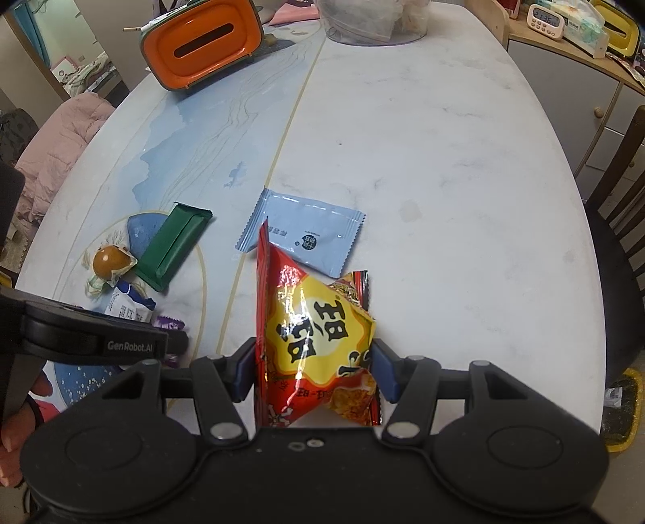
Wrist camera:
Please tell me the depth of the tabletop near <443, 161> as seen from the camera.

24.7 cm

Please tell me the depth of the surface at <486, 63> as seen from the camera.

31.0 cm

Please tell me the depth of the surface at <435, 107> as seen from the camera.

28.1 cm

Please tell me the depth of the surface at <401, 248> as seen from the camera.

22.0 cm

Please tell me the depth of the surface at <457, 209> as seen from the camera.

22.4 cm

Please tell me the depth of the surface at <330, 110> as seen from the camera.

30.8 cm

